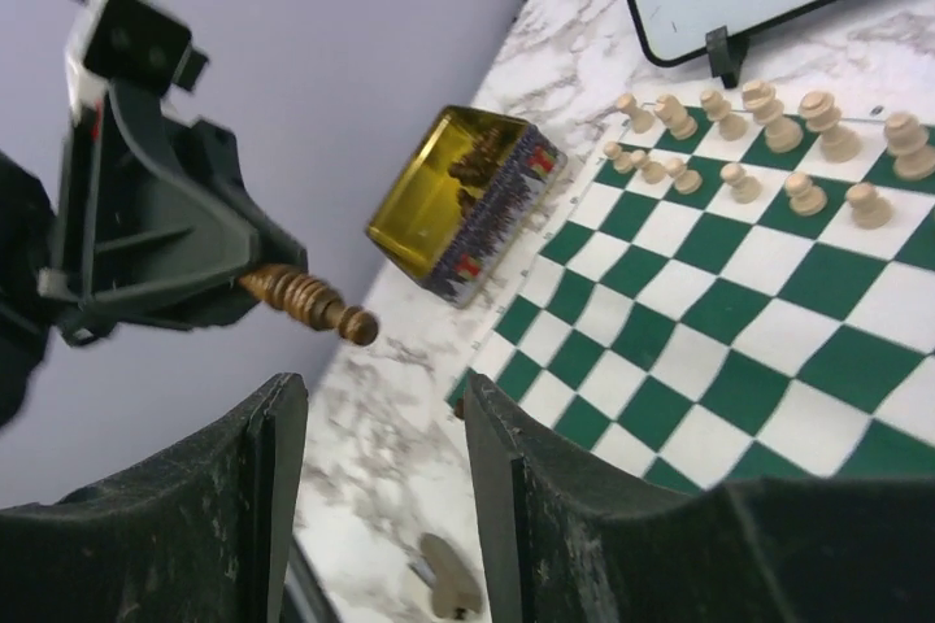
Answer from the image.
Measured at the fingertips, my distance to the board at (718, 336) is 26.0 centimeters.
